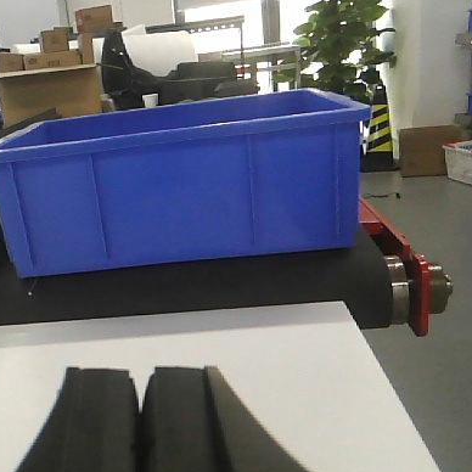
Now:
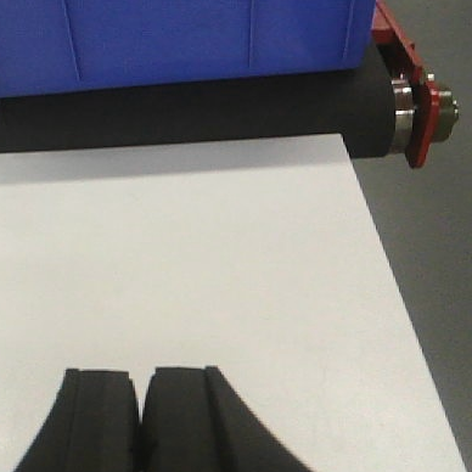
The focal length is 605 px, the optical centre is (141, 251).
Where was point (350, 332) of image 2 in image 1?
[364, 452]
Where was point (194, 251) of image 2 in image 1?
hidden
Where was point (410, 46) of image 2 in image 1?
[401, 236]
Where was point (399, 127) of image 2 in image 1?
[397, 295]
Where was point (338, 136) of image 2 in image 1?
[341, 303]
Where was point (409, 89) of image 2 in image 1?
[401, 264]
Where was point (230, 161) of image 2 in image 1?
[242, 322]
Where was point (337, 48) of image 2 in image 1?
[331, 229]
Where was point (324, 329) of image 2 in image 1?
[337, 449]
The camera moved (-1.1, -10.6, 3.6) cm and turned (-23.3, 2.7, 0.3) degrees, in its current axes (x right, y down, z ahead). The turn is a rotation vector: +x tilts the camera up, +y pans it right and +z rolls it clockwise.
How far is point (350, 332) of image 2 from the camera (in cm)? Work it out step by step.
Match in image 1: (364, 452)
Lens distortion: small
Without the rotation = (364, 452) rotated by (23.3, -2.7, -0.3) degrees = (323, 197)
Shift in y = 197 − 332 = -135 px
Pixels from centre = 197 − 251 = -54 px
Depth = (focal length × move down − pixels from centre × move ahead) ÷ shift = (605 × (-10.6) − (-54) × 3.6) ÷ (-135) = (-6413 − (-194.4)) ÷ (-135) = -6218.6 ÷ (-135) = 46.1 cm
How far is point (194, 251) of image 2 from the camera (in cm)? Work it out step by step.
Match in image 1: hidden, so can't triangulate
Estimated depth ≈ 54.4 cm
